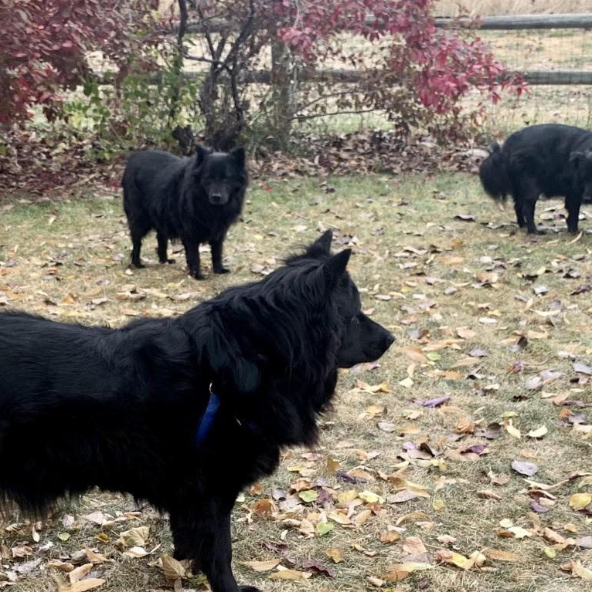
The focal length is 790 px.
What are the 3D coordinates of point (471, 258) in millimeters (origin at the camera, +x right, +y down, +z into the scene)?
(1579, -332, 7125)

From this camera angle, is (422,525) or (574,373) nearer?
(422,525)

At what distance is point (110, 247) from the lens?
783cm

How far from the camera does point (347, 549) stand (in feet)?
10.9

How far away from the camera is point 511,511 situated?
11.8 ft

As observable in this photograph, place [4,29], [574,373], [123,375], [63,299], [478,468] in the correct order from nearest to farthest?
1. [123,375]
2. [478,468]
3. [574,373]
4. [63,299]
5. [4,29]

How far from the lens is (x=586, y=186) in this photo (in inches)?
292

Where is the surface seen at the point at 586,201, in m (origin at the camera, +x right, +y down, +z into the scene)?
(2.73, -0.89, 7.51)

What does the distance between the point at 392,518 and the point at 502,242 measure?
4.55 m

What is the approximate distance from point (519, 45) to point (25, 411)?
38.2ft

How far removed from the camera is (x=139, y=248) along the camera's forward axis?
286 inches

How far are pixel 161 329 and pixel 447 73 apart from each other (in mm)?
7850

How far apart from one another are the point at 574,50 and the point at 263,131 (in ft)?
17.5

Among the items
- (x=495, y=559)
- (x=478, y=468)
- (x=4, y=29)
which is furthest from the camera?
(x=4, y=29)

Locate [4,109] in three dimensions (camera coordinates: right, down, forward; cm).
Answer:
(-324, -207, 871)

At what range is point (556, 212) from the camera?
28.7 ft

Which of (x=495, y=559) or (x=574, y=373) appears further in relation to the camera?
(x=574, y=373)

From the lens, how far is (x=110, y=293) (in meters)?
6.48

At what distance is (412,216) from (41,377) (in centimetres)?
638

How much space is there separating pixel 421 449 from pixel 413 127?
783cm

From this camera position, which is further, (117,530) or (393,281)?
(393,281)

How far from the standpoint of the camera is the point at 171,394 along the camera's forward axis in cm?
275

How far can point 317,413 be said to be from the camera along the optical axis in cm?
310
